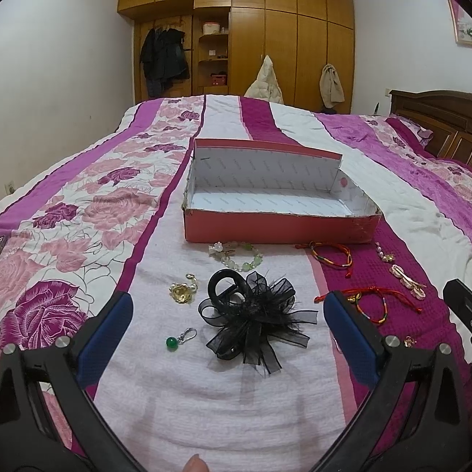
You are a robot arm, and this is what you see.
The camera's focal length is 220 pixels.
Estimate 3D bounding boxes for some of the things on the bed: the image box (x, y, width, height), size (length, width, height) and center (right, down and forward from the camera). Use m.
black ribbon hair tie: [198, 269, 119, 105]; [0.103, 0.071, 0.034]; [0.016, 0.069, 0.167] m

